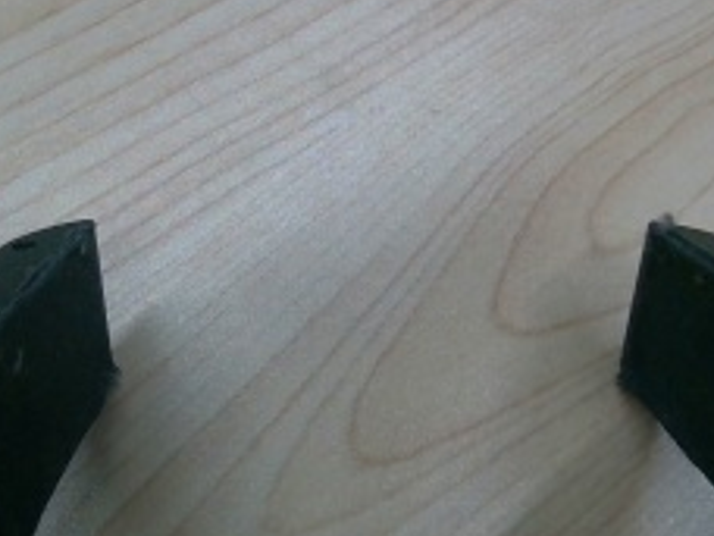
Checking pixel (671, 509) against pixel (618, 170), the farther from the camera turns out to be pixel (618, 170).
From the lens, pixel (314, 468) is about 10 centimetres away.
The Euclidean distance from pixel (499, 70) to pixel (618, 170) measures 3 centimetres.
The image puts pixel (211, 180) at a depth of 12 centimetres.
